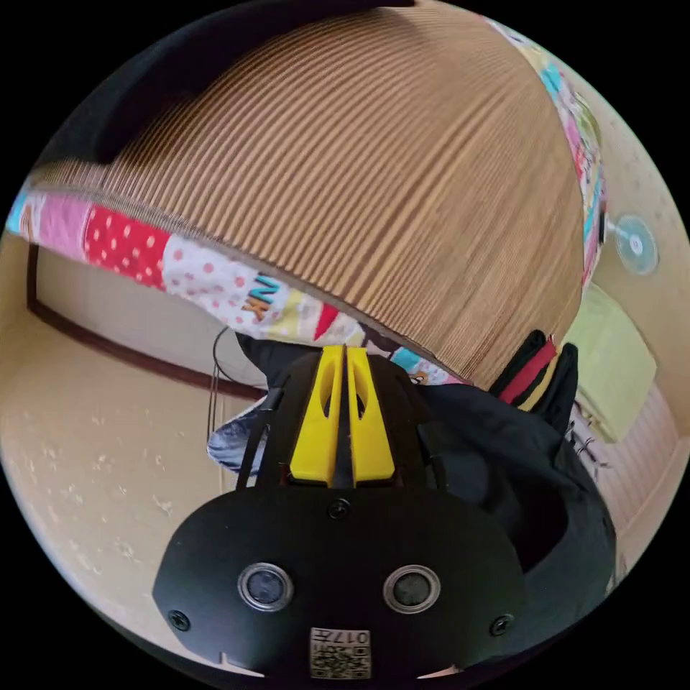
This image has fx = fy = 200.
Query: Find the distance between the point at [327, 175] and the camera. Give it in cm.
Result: Approx. 14.3 centimetres.
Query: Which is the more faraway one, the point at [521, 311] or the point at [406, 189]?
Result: The point at [521, 311].
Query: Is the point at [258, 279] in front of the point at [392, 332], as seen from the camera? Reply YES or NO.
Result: YES.
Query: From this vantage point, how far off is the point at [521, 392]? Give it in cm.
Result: Approx. 61.2 centimetres.
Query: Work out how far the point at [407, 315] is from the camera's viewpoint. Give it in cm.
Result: Approx. 28.0 centimetres.
